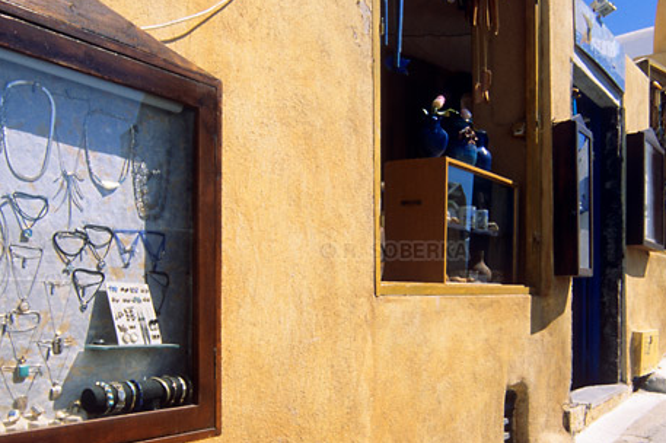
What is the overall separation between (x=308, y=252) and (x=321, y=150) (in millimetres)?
403

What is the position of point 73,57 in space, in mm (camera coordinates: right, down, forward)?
(-587, -372, 1876)

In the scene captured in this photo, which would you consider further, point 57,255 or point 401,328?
point 401,328

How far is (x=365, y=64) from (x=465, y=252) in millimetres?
1580

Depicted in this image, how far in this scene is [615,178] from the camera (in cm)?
642

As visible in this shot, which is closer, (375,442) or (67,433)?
(67,433)

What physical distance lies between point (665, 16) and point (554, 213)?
19.4 ft

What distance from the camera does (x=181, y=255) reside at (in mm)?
2216

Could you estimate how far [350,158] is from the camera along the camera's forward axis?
322 centimetres

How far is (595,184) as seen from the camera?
6.47m

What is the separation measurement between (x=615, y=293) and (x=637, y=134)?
144cm

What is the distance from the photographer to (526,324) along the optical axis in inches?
191

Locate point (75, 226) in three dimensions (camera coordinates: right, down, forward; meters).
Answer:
(-0.61, 0.01, 1.94)

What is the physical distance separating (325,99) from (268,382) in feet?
3.65

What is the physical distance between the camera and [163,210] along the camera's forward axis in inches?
86.0

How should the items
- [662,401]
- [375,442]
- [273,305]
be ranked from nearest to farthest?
[273,305], [375,442], [662,401]

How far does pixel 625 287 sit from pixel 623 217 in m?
0.63

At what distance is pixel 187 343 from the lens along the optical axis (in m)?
2.20

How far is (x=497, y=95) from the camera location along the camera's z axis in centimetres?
549

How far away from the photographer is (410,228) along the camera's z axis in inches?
173

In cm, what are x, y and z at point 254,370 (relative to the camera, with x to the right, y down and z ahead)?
(-25, 49, 260)

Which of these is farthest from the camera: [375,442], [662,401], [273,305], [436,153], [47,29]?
[662,401]

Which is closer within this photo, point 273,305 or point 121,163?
point 121,163
